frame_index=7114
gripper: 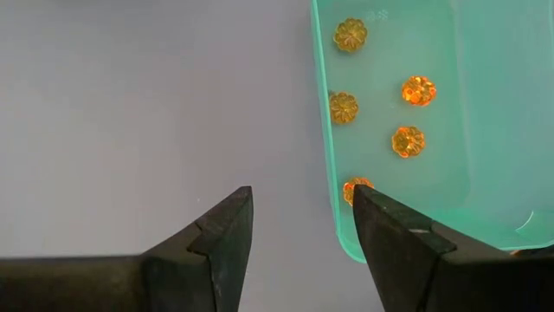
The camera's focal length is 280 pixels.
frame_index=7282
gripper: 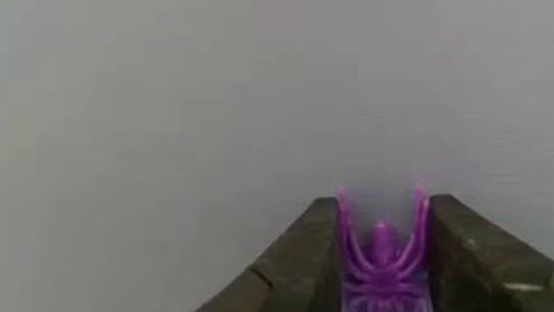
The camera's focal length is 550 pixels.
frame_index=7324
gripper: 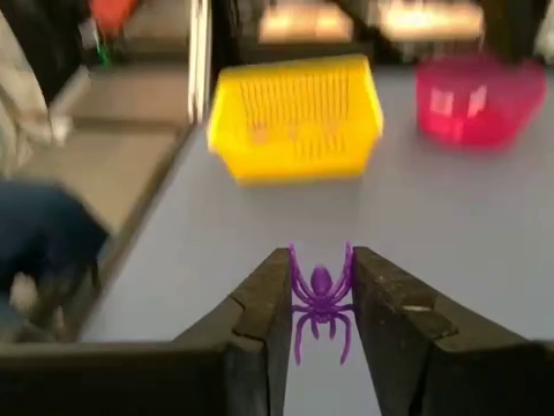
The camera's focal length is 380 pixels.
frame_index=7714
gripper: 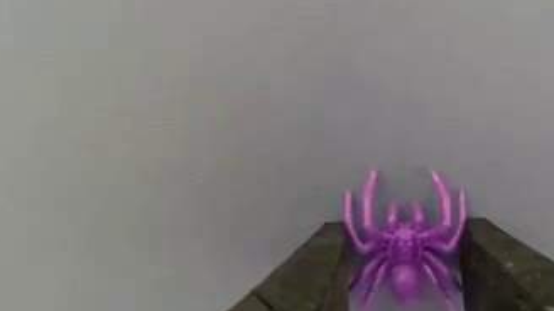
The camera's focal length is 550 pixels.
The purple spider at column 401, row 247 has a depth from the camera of 104 mm.
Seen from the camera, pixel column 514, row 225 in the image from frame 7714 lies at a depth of 102 mm.
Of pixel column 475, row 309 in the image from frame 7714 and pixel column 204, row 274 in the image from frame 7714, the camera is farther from pixel column 204, row 274 in the image from frame 7714.
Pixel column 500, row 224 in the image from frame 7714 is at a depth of 103 mm.
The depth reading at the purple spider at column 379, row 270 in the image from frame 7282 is 92 mm.
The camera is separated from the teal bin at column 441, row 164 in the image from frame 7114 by 211 mm.
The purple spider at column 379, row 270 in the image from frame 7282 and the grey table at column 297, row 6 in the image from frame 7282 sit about 49 mm from each other.
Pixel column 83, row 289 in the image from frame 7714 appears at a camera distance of 117 mm.
